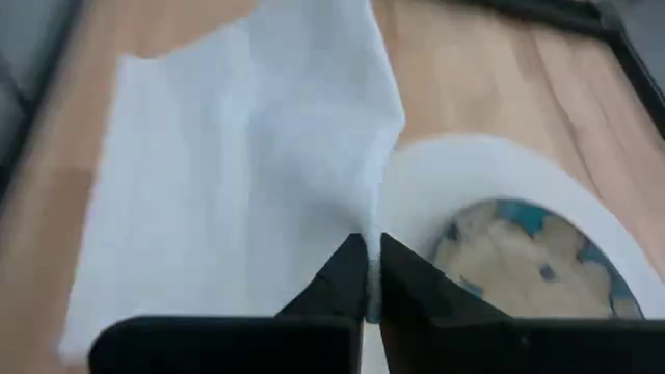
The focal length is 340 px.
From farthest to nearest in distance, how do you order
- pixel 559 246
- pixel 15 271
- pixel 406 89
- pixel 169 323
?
pixel 406 89 > pixel 559 246 > pixel 15 271 > pixel 169 323

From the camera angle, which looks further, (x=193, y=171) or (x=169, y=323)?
(x=193, y=171)

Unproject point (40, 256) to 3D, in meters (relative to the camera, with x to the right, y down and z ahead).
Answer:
(-0.182, 0.041, 0.207)

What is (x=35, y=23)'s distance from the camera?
10.75 inches

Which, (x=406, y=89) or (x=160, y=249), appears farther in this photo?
(x=406, y=89)

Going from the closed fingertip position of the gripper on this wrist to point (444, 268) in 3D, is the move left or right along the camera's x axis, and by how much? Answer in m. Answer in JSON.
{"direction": "right", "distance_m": 0.076}

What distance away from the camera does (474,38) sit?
1.474 ft

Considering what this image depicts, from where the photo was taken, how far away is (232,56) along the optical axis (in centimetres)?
30.6

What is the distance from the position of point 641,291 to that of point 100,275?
0.48 meters

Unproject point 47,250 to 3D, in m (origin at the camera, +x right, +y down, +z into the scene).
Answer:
(-0.179, 0.039, 0.209)

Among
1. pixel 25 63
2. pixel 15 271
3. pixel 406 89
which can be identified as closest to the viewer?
pixel 15 271

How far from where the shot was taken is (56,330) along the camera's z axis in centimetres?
19.3

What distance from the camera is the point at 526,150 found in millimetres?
381

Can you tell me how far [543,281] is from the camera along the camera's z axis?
0.988 feet

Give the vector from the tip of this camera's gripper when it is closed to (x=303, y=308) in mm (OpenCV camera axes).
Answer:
(-16, 3, -49)

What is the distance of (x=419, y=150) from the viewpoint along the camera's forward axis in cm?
33.4

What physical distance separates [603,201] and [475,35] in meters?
0.26

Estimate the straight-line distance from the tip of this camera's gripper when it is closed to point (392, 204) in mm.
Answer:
192

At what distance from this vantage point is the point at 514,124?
1.305 feet

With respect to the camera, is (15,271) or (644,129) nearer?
(15,271)

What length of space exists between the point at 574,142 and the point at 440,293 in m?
0.45

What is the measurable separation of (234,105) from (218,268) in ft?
0.44

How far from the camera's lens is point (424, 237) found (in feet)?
0.95

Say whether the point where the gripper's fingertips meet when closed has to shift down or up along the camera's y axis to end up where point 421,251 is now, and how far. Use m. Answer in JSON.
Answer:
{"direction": "down", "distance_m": 0.034}

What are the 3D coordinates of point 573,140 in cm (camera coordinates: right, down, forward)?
(29.8, -6.0, 41.8)

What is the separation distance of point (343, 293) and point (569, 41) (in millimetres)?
645

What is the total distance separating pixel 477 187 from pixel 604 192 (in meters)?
0.18
